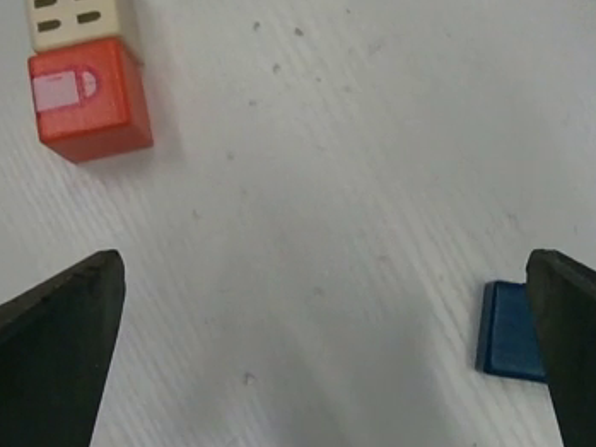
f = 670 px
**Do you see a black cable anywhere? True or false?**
False.

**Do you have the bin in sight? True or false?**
False.

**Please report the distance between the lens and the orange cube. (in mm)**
209

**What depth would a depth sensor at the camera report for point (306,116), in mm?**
236

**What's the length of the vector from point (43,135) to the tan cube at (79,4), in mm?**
44

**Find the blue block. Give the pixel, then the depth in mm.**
(514,331), 209 millimeters

